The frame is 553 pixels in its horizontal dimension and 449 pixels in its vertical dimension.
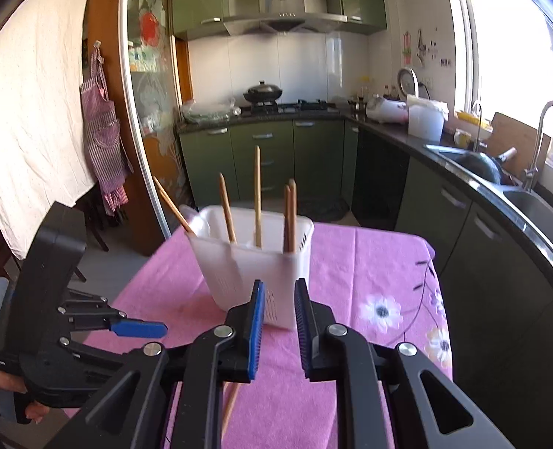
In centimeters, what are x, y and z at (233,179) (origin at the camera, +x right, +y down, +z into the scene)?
(-34.8, -37.1, 183.1)

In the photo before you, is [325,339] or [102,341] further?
[102,341]

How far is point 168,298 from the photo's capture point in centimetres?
36.5

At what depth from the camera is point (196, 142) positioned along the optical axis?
1.61 m

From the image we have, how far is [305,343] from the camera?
2.91 inches

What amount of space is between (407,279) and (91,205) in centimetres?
248.2

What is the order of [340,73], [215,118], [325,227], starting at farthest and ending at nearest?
[340,73], [215,118], [325,227]

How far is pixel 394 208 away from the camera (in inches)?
41.65

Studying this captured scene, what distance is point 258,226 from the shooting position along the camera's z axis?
0.910 ft

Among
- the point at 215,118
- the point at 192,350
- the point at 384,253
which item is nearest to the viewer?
the point at 192,350

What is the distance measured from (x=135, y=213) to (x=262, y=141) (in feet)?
3.46

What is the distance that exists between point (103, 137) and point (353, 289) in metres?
1.36

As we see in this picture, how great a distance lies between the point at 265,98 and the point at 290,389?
6.089 feet

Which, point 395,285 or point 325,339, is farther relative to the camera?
point 395,285

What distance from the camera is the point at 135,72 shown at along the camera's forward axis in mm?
920

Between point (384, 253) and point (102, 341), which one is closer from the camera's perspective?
point (102, 341)

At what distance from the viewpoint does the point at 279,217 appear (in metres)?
0.27

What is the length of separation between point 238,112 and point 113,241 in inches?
63.03

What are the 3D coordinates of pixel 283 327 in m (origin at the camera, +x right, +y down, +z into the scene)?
(0.010, 0.148, 0.307)

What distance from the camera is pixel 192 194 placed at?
1887mm

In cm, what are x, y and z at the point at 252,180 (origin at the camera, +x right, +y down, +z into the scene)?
(-19.3, -36.2, 185.2)

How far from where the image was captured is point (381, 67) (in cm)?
154.5

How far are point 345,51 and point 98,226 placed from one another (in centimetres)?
306.5
